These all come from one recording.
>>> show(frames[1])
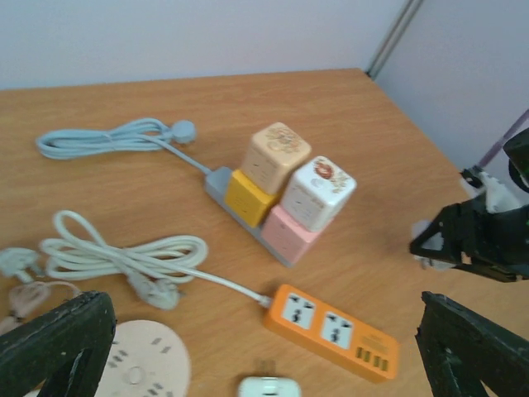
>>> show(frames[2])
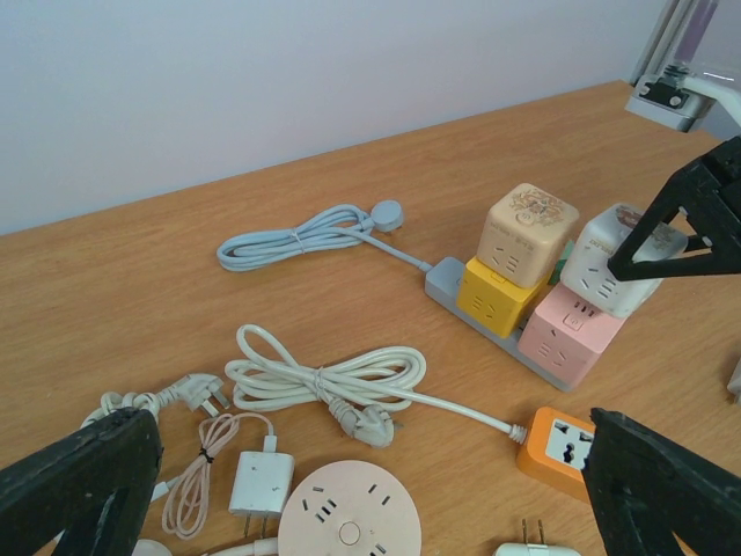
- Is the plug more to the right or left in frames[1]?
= left
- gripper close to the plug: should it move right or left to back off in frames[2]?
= left
